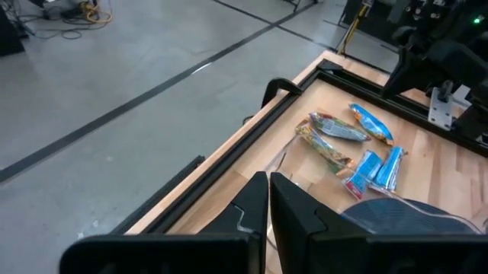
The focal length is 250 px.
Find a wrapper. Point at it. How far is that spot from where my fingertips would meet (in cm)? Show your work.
Where the fingertips would meet: at (269, 182), depth ≈ 11.0 cm
Wrapper: at (371, 124), depth ≈ 53.6 cm
Ahead = object depth − fingertip depth = 53.6 − 11.0 = 42.6 cm
Right of the fingertips ≈ 26.4 cm
Down from the fingertips ≈ -5.2 cm
Straight-line distance = √(ahead² + right² + down²) = √(42.6² + 26.4² + (-5.2)²) = 50.4 cm
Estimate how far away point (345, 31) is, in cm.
314.3
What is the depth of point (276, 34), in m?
2.792
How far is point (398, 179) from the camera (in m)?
0.464
